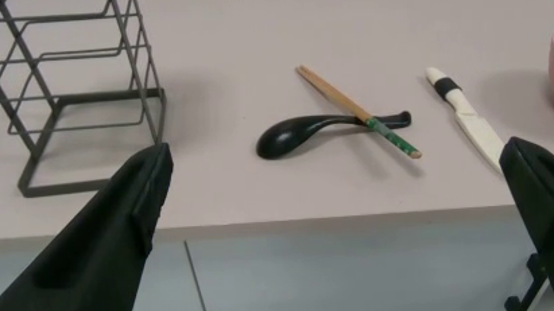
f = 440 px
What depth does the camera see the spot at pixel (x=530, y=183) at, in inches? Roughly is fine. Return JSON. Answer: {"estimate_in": 4}
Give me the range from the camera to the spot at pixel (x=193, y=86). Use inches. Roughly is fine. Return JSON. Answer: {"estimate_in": 22}
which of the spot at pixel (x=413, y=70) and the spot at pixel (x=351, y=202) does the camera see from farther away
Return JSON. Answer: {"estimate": "spot at pixel (x=413, y=70)"}
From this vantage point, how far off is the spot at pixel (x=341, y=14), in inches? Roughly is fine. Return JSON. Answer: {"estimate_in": 28}
